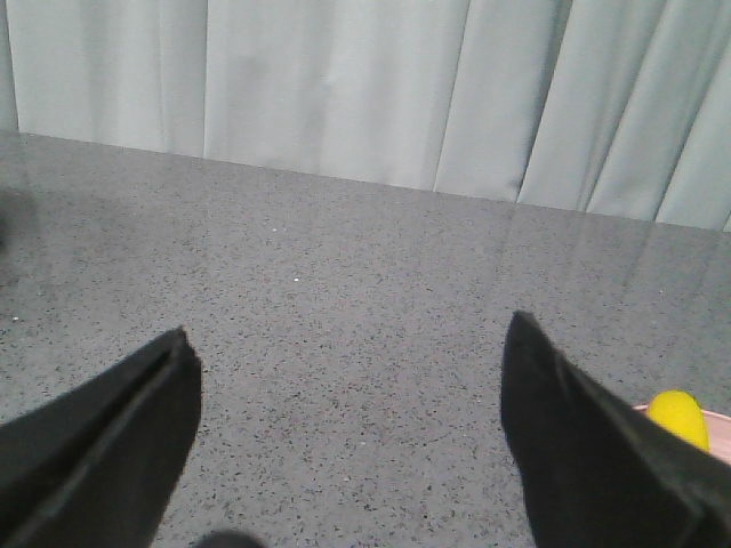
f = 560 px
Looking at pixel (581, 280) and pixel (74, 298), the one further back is pixel (581, 280).
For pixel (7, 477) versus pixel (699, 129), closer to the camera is pixel (7, 477).
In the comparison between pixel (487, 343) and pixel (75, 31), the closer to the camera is pixel (487, 343).
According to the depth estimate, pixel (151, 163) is 730 millimeters from the camera.
